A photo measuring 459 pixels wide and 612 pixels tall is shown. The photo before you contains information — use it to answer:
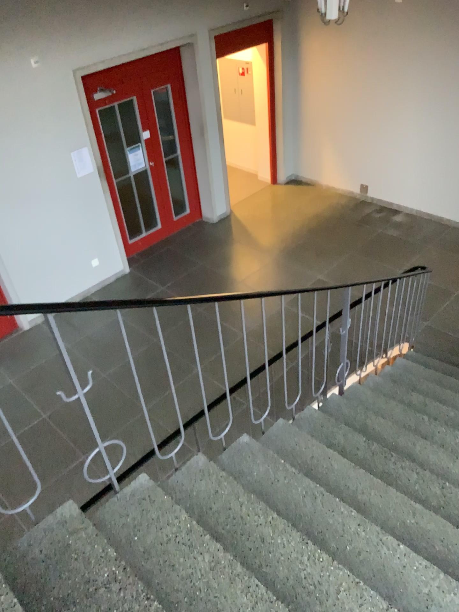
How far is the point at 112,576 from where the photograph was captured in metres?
1.61

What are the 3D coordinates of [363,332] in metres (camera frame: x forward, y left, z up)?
(3.57, -0.94, -0.23)

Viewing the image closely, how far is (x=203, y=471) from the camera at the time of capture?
7.55ft

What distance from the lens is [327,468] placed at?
2.53 m

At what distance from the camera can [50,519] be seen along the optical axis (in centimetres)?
182

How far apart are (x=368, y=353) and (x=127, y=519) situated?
2344 millimetres

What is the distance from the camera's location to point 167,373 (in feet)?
6.77

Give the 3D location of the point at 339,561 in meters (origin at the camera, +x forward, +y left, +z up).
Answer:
(2.03, -0.44, -1.04)

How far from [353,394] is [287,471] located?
52.3 inches

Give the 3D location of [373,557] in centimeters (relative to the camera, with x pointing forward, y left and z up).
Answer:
(204, -58, -103)

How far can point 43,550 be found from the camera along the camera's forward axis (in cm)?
169

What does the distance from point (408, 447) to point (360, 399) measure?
1.92 ft

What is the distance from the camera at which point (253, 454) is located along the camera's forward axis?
248cm

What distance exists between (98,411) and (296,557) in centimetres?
273

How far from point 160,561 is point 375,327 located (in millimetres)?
2442

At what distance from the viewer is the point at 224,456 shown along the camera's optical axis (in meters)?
2.48

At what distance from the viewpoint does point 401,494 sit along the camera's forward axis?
2.48 meters
